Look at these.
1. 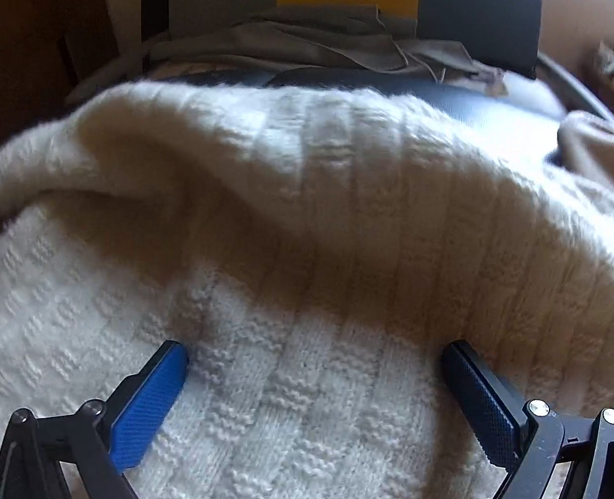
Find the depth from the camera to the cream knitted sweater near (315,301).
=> 10.8 centimeters.
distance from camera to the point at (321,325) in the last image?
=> 10.3 centimeters or so.
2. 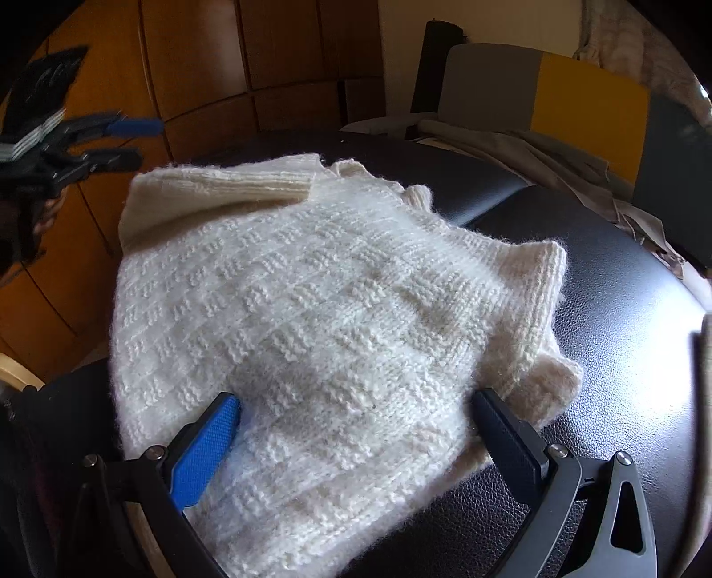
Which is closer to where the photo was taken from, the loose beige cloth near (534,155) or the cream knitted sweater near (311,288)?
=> The cream knitted sweater sits closer.
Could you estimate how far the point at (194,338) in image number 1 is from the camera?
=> 10.4 centimeters from the camera.
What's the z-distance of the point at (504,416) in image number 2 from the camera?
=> Somewhere near 8.4 centimeters.
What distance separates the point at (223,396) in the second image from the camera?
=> 9.9 centimeters.
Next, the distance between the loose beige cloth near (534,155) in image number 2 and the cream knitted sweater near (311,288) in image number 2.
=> Somewhere around 75.8 centimeters.
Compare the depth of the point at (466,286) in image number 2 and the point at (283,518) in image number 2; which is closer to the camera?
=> The point at (283,518) in image number 2, I think.
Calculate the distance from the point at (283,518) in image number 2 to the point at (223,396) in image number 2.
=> It's about 5.3 centimeters.
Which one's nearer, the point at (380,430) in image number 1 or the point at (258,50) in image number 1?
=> The point at (380,430) in image number 1 sits closer.
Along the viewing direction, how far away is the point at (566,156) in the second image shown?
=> Approximately 49.8 centimeters.
